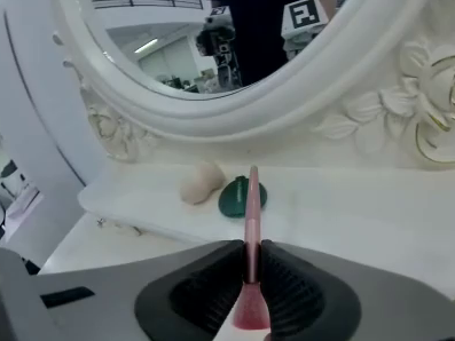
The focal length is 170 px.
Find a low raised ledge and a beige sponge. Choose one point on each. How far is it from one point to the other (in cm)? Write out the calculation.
Low raised ledge: pixel (399, 216), depth ≈ 12.6 cm
Beige sponge: pixel (203, 181), depth ≈ 19.1 cm
Gap in the image plane ≈ 19.2 cm
Depth gap = 19.1 - 12.6 = 6.5 cm
Distance = √(gap in the image plane² + depth gap²) = √(19.2² + 6.5²) = 20.3 cm
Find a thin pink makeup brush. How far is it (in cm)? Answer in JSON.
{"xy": [250, 209], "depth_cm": 12.7}
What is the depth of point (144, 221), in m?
0.20
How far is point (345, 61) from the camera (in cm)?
11.6
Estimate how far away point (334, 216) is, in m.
0.15
